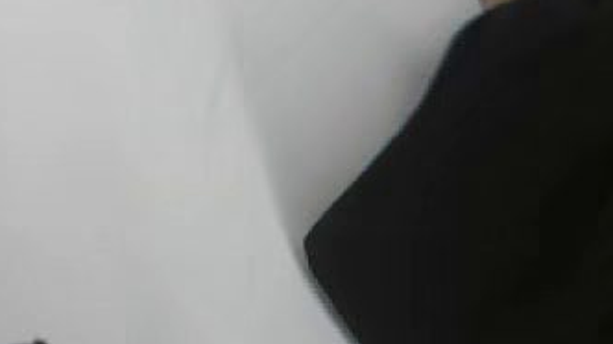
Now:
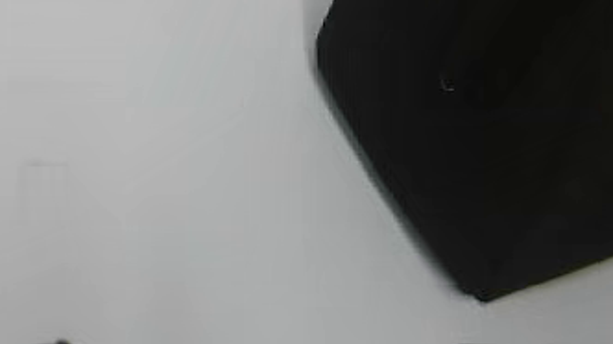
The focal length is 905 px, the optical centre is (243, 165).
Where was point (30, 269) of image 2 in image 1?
out of view
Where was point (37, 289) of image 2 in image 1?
out of view
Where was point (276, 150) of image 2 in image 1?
out of view
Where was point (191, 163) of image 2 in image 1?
out of view
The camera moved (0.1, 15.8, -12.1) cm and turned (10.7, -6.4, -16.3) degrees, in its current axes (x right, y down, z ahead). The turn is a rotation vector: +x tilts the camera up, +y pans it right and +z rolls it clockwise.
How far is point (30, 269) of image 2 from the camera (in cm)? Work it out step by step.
Match in image 1: out of view, so can't triangulate
Depth ~ 37.5 cm
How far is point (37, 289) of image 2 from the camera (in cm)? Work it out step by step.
Match in image 1: out of view, so can't triangulate
Depth ~ 37.0 cm
